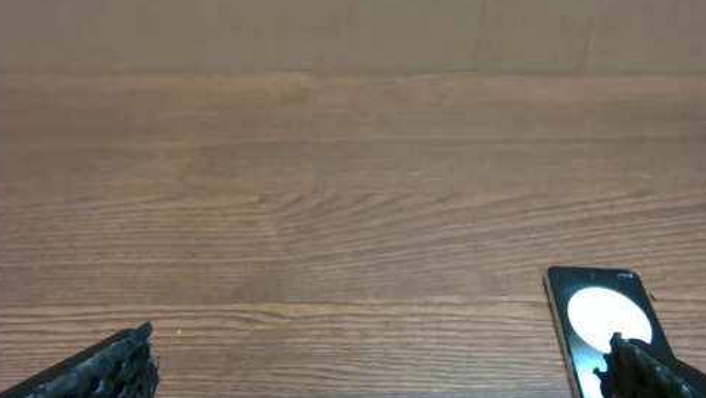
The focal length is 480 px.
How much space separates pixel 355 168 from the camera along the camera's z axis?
47.7cm

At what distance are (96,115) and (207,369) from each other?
37.6 cm

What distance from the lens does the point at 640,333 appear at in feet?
1.050

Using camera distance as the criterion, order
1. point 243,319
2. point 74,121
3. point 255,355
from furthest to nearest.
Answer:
point 74,121 → point 243,319 → point 255,355

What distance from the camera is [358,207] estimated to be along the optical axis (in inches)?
17.10

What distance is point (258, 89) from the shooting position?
608mm

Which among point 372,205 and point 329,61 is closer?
point 372,205

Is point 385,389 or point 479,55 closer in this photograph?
point 385,389

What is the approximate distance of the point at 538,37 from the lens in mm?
608

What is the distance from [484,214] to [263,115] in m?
0.281

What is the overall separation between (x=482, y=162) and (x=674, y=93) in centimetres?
31.7

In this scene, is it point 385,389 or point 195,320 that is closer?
point 385,389

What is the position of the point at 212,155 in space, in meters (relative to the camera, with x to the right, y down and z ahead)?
(-0.142, -0.045, 0.500)

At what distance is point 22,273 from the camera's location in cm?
38.5

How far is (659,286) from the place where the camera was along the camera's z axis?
13.98 inches

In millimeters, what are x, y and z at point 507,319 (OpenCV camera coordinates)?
(111, 86, 338)

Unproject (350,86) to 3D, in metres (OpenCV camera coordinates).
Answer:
(-0.003, -0.144, 0.609)

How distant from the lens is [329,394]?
0.302 m

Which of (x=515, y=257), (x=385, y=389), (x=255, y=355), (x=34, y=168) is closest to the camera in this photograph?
(x=385, y=389)

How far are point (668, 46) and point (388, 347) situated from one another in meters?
0.580

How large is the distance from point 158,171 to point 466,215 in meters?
0.299

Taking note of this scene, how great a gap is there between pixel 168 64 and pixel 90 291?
37.0 cm

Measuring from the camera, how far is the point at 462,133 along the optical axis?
52.4 centimetres
